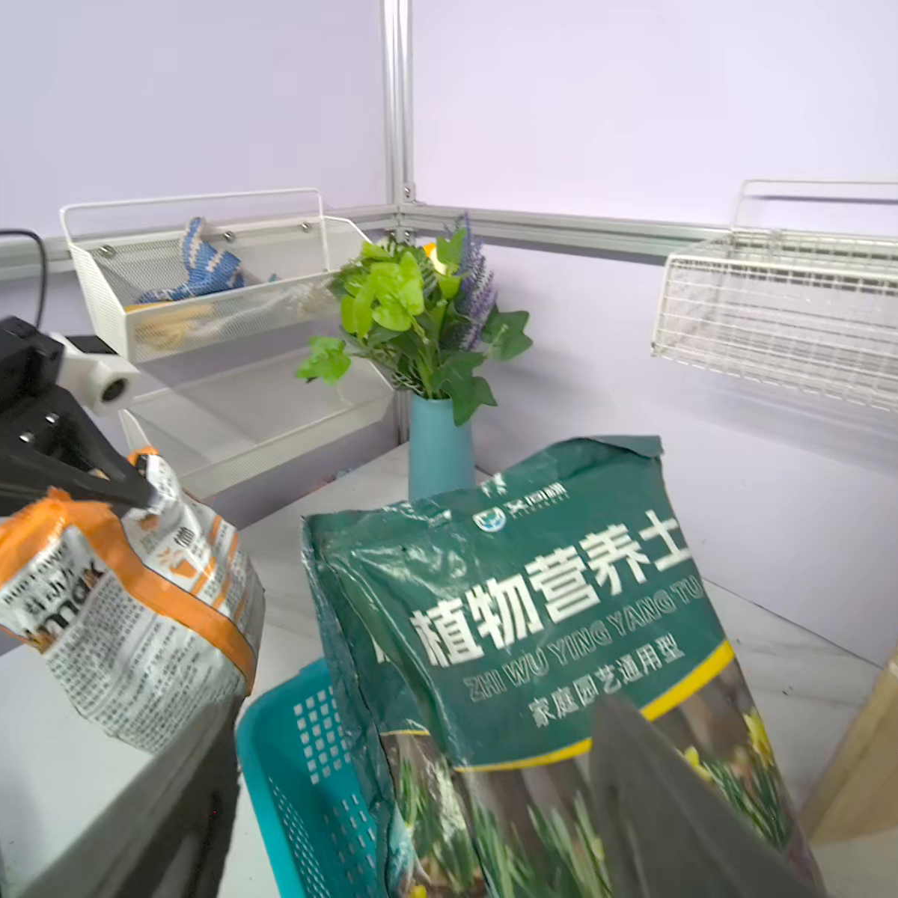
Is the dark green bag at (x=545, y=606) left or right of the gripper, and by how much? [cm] right 7.3 centimeters
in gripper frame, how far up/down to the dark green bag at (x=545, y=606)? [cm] down 11.0 centimeters
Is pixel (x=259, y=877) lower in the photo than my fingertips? yes
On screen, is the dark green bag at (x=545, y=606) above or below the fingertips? above
